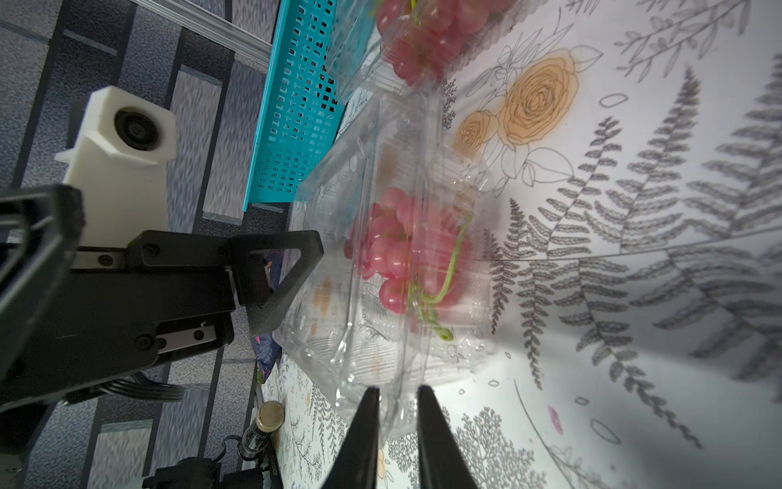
the basket located at [302, 111] forward separation from the fingertips along the gripper's pointing direction (centimeters)	36
the basket located at [302, 111] lateral position vs fingertips (centimeters; positive means right)	-13
the basket located at [302, 111] vert. offset from the tool axis, wrist cam (centimeters; use signs: + is up)	+7
